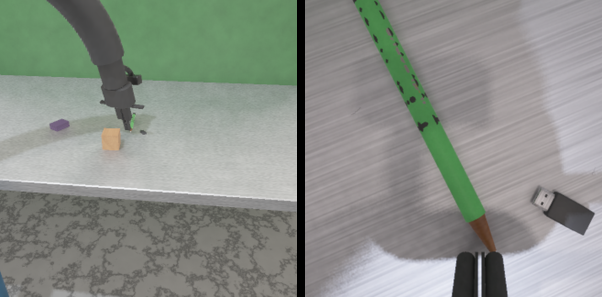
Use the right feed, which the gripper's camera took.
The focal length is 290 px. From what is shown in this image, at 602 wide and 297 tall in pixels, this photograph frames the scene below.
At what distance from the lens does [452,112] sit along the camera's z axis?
4.89 inches

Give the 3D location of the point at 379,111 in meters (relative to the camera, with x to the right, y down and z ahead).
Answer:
(-0.030, -0.015, 0.125)

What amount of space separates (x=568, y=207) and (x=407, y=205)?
0.220 feet

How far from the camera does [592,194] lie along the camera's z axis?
123 mm

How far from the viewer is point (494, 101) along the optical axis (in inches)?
4.88

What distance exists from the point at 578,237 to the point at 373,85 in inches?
4.28

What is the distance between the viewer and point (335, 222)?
0.12 metres

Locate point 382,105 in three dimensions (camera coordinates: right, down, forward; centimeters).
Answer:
(-2.9, -1.8, 12.5)

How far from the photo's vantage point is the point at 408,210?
0.12m

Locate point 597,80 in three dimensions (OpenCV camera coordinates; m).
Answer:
(0.064, -0.030, 0.123)

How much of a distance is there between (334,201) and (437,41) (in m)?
0.08

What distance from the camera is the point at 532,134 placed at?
0.12 metres

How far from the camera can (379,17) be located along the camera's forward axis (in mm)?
116

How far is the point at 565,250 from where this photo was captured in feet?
0.40

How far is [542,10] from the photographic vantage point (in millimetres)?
124
